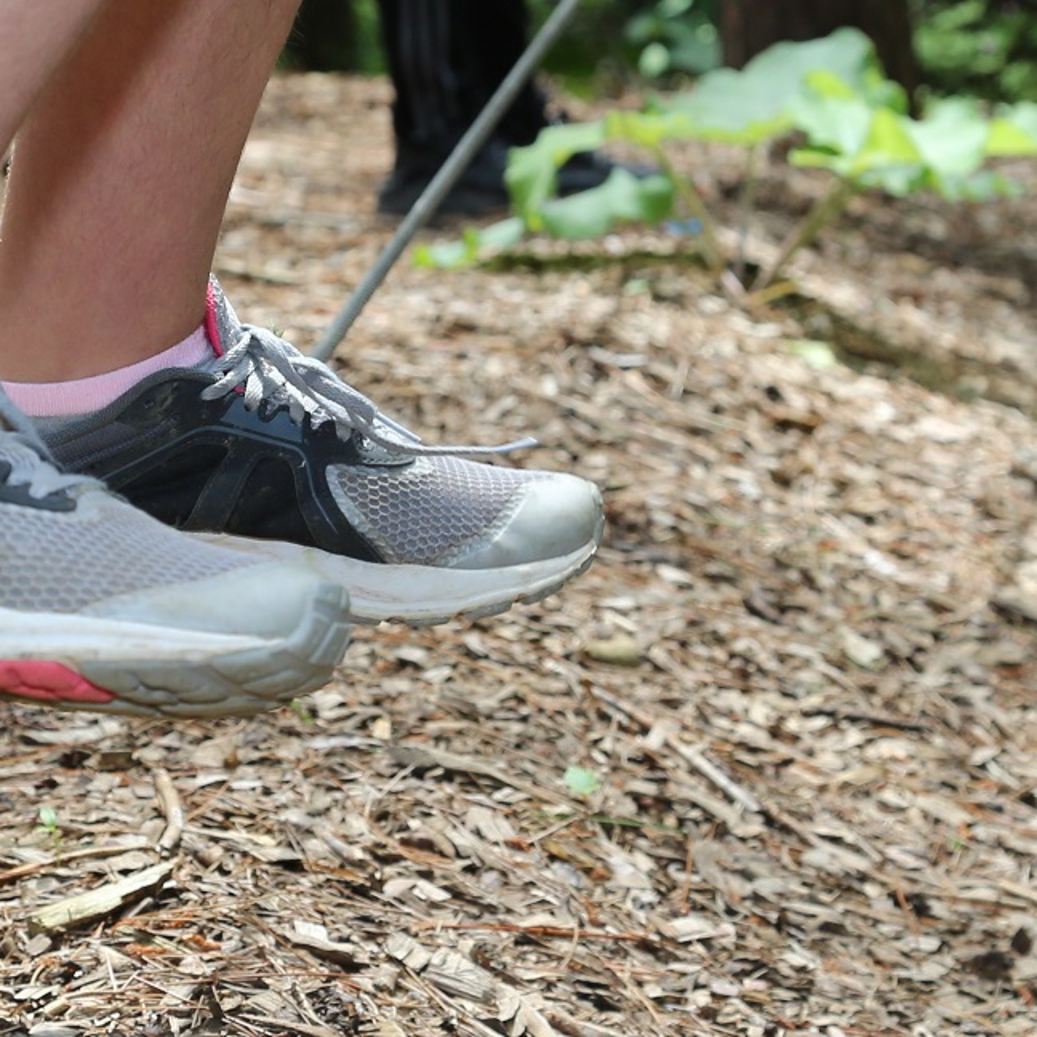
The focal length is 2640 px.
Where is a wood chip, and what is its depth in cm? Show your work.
Location: (100, 901)
Endpoints: (29, 925), (170, 872)
Apparent span = sqrt((170 - 29)^2 + (925 - 872)^2) = 151 px
Physical span: about 5.1 cm
Distance from the camera = focal length * physical span / apparent span = 2640 * 5.1 / 151 = 89.2 cm
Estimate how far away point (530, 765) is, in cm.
104.7
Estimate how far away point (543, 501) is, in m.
0.846
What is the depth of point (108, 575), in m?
0.715
